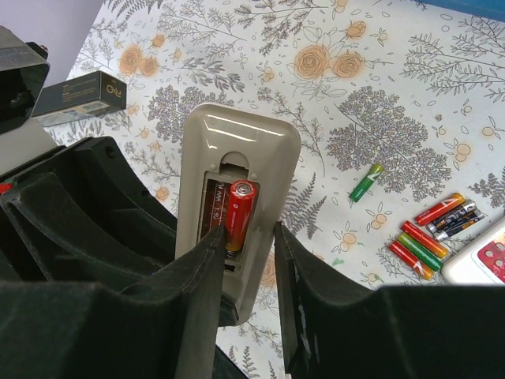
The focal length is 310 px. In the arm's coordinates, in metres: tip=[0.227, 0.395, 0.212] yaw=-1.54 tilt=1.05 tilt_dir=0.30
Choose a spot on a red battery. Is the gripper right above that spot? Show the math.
Red battery: at (242, 191)
Spot straight below the gripper: (249, 232)
Offset right in the picture ≈ 0.009 m (measured parallel to the ground, though from here the point appears left of the landing spot)
Offset up in the picture ≈ 0.017 m
Picture right, in the arm's axes = (cos(yaw), sin(yaw)) = (cos(-1.54), sin(-1.54)) = (0.031, -1.000)
Picture up, in the arm's axes = (-sin(yaw), cos(yaw)) = (1.000, 0.031)
Move = offset right × picture right + offset up × picture up = 0.009 × (0.031, -1.000) + 0.017 × (1.000, 0.031) = (0.017, -0.008) m
Target = tip + move = (0.227, 0.395) + (0.017, -0.008) = (0.244, 0.387) m
Length of the move = √(0.017² + (-0.008)²) = 0.019 m
Lined up (within 0.02 m)? 0.019 < 0.02, so yes
